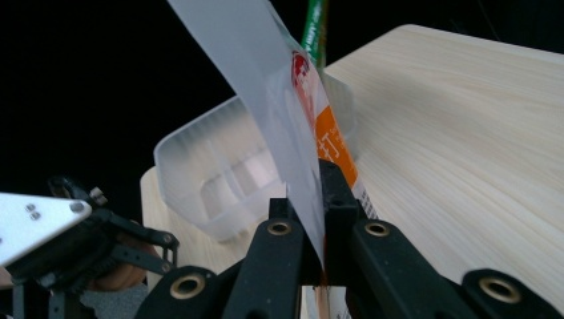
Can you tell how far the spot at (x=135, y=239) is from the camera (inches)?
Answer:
9.2 inches
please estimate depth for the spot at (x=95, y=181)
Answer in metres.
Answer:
1.006 metres
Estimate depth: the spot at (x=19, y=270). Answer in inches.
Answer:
7.5 inches
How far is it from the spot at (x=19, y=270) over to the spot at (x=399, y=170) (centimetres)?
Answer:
34.9 centimetres
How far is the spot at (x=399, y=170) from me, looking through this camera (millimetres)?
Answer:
338 millimetres
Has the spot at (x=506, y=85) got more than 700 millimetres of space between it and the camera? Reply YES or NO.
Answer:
NO
